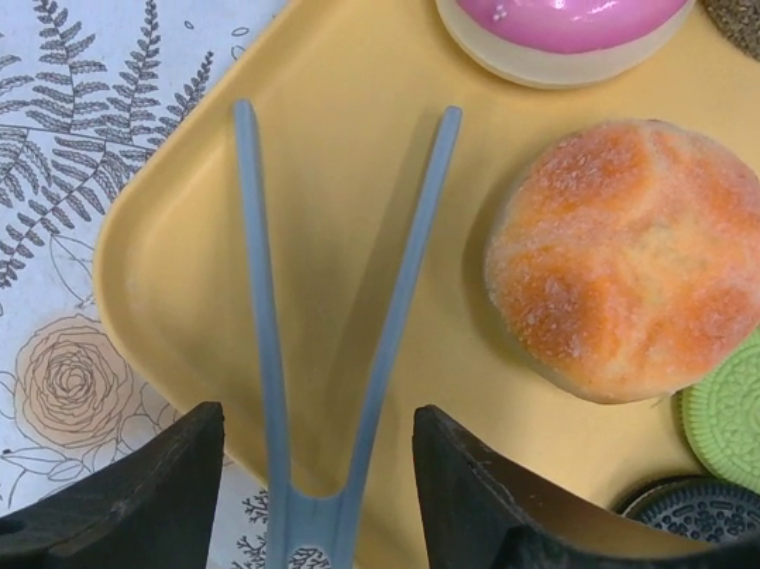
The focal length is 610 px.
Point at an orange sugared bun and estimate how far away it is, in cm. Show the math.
Position in the image: (632, 254)
Opposite edges: (531, 358), (734, 155)
Size in the image = √((734 − 531)² + (358 − 155)²) = 287 px
True size ≈ 6.3 cm
Distance = focal length × true size / size in the image = 610 × 6.3 / 287 = 13.4 cm
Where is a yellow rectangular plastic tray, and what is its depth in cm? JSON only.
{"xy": [353, 71], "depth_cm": 17.3}
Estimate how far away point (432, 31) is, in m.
0.172
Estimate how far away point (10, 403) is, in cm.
17.9
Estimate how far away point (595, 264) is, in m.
0.130
